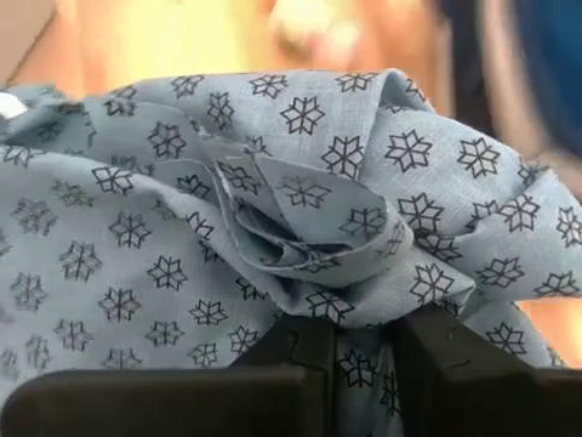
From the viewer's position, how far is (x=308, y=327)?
7.3cm

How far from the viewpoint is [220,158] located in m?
0.097

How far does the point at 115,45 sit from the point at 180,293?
23.0cm

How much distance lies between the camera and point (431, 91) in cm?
30.4

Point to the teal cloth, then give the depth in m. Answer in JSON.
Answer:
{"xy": [357, 318], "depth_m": 0.080}

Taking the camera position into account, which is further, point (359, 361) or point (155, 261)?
point (155, 261)

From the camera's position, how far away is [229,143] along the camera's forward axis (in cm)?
9.6

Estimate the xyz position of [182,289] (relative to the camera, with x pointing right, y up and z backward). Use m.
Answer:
(-0.030, -0.020, -0.111)

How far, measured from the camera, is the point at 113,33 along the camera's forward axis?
27.7 centimetres

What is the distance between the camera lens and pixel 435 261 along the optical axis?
0.087 metres

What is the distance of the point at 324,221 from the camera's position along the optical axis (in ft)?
0.291

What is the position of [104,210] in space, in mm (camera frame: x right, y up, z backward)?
(-50, 2, -111)

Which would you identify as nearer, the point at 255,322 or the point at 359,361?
the point at 359,361

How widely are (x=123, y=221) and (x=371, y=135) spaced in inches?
2.76

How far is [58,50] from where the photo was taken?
0.267 metres

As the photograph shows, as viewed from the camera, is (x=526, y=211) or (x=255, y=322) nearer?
(x=526, y=211)

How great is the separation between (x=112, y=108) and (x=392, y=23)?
0.929ft
